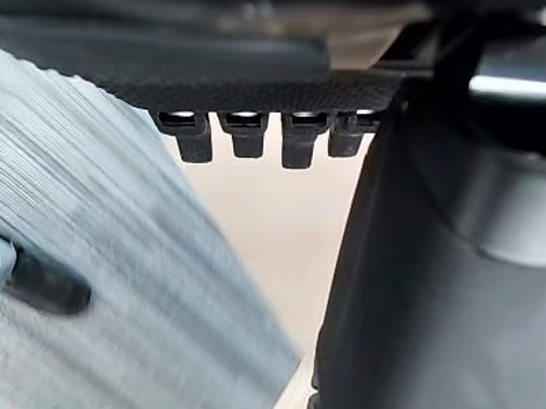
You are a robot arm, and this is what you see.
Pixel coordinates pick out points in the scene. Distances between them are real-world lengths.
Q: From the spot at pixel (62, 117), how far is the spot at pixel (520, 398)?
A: It comes to 63.4 centimetres.
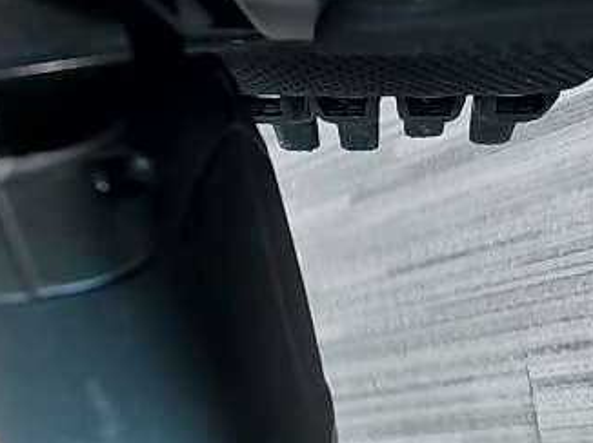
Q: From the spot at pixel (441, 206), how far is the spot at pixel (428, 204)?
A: It comes to 2.0 centimetres.
